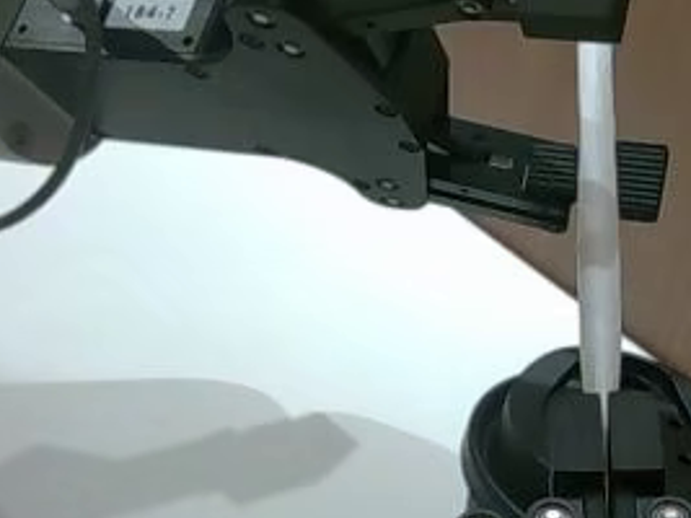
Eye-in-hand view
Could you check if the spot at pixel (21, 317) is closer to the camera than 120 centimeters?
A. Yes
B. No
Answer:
A.
